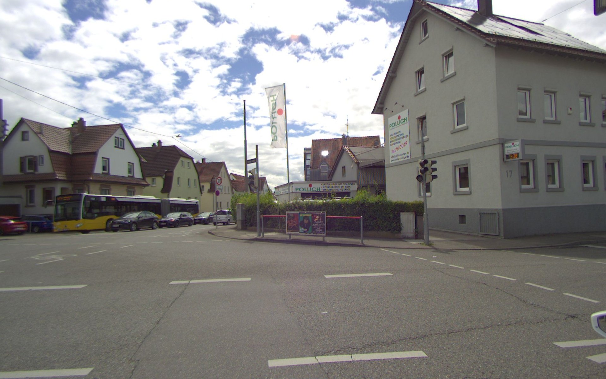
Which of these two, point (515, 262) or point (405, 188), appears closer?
point (515, 262)

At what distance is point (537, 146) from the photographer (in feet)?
47.7

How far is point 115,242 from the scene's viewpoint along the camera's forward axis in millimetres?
13268

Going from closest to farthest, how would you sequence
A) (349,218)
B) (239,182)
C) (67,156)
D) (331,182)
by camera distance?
(349,218) → (331,182) → (67,156) → (239,182)

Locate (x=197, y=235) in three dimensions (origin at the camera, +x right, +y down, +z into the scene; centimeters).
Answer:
(-555, 218, 1604)

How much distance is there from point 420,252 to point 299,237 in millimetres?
5114

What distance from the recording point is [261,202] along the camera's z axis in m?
17.3

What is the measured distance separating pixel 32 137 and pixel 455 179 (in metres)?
36.8

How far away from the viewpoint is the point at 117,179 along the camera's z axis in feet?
110

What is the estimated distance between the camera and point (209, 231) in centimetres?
1838

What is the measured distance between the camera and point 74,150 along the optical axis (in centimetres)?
3116

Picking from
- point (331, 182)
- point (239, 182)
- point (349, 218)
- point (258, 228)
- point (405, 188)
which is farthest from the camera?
point (239, 182)

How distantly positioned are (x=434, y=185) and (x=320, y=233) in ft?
26.8

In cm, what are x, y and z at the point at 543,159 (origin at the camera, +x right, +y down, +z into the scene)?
(1123, -145, 1469)

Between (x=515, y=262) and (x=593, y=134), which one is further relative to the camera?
(x=593, y=134)

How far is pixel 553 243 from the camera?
11.7 m

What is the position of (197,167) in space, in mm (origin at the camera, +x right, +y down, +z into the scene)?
(-21725, -4748, 62412)

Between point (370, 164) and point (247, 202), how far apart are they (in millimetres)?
12736

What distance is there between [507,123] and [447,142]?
2983 mm

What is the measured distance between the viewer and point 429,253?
9.43 metres

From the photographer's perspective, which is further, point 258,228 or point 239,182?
point 239,182

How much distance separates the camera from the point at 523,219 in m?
14.0

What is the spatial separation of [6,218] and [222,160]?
1583 inches
